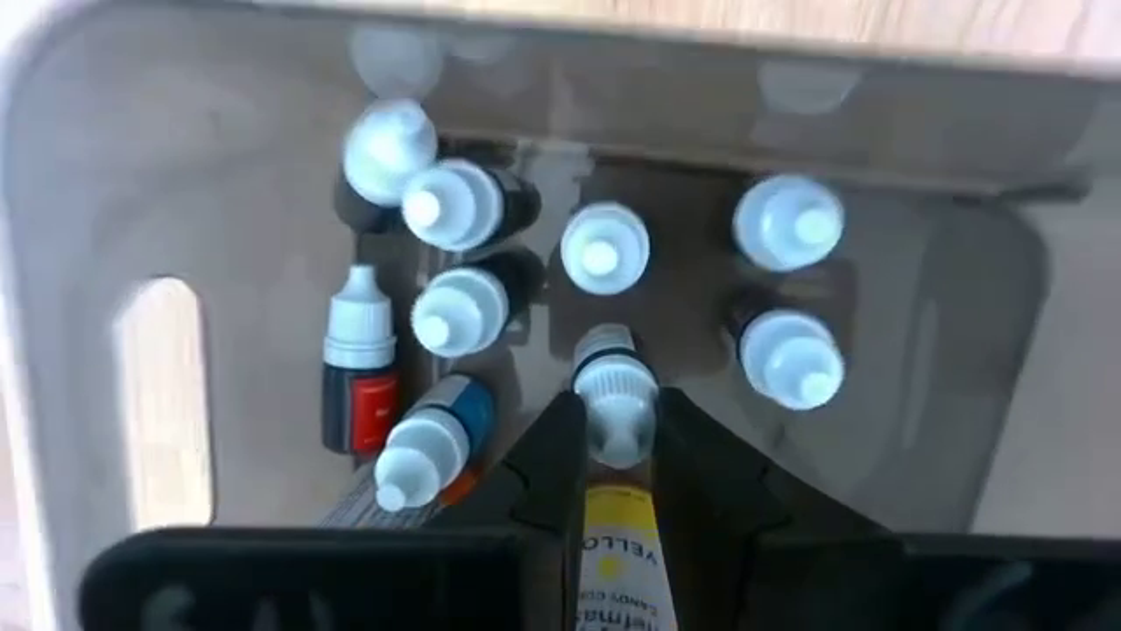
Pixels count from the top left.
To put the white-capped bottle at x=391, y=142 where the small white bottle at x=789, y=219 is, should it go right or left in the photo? Right.
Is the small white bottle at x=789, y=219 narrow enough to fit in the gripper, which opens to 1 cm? No.
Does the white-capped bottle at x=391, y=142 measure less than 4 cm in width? Yes.
